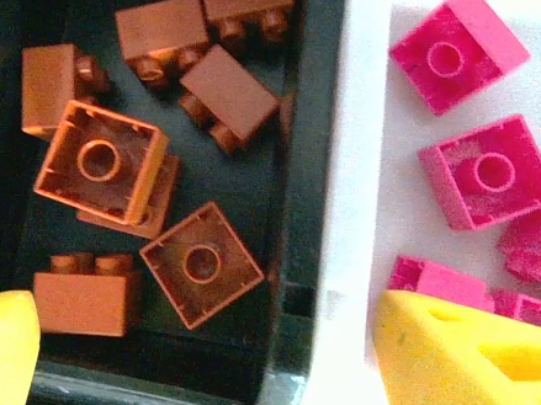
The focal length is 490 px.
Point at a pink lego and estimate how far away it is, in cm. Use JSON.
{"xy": [462, 48], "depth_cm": 16.7}
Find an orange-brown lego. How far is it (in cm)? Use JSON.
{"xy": [205, 268], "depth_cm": 17.0}
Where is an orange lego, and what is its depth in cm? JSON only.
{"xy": [86, 294], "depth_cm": 16.1}
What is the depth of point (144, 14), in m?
0.177
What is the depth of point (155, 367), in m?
0.157
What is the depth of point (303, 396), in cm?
11.3
